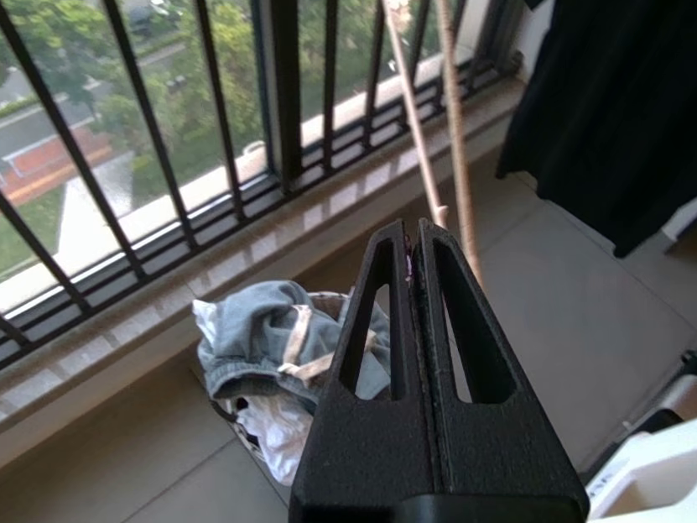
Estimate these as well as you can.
Input: Give me the depth of the tiled floor at x=579, y=312.
A: 159.7 cm
B: 57.6 cm
C: 265.8 cm
D: 95.9 cm
Output: A
Input: From the camera's point of view, which is nearer: the garment at x=262, y=337 or pixel x=34, y=468?
A: pixel x=34, y=468
B: the garment at x=262, y=337
Output: B
Input: Is pixel x=4, y=141 nearer the camera than pixel x=227, y=397 is?
A: Yes
B: No
Output: A
